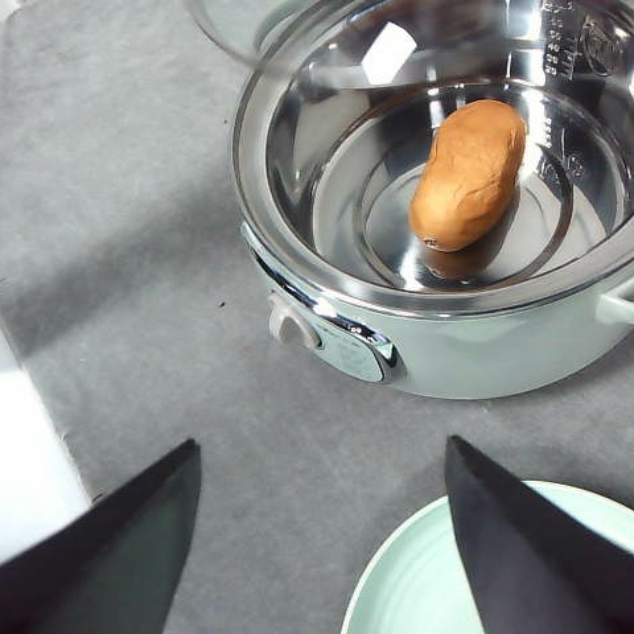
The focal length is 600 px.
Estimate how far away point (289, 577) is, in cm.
35.7
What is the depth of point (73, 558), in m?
0.08
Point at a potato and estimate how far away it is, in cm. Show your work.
Location: (468, 173)
Opposite edges: (444, 252), (496, 101)
Size in the image = √((496 - 444)² + (252 - 101)²) = 160 px
Actual size ≈ 9.0 cm
Depth = focal length · actual size / size in the image = 600 · 9.0 / 160 = 33.8 cm
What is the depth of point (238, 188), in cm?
31.9
